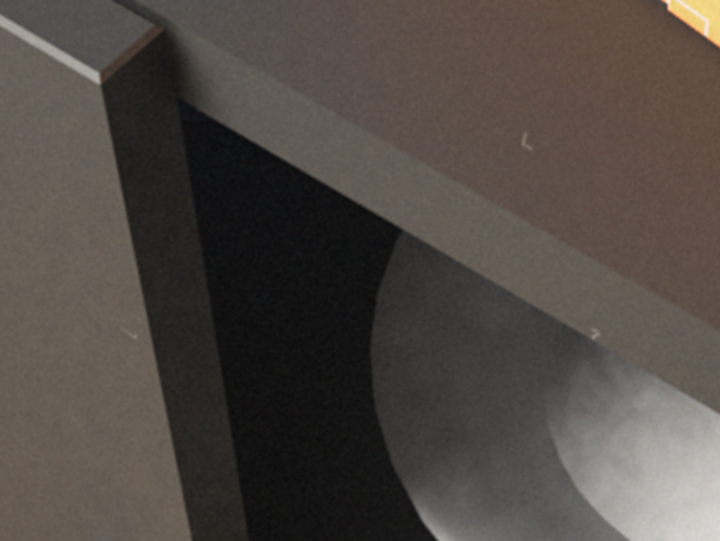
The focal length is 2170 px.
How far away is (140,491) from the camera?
408 millimetres

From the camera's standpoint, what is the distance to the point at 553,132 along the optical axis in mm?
299

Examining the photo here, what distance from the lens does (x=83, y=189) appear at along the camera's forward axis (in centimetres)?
33.7

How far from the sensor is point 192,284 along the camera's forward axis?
360 mm

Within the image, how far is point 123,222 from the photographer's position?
33.5 centimetres

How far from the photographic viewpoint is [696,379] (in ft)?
0.944

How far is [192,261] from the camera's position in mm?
356
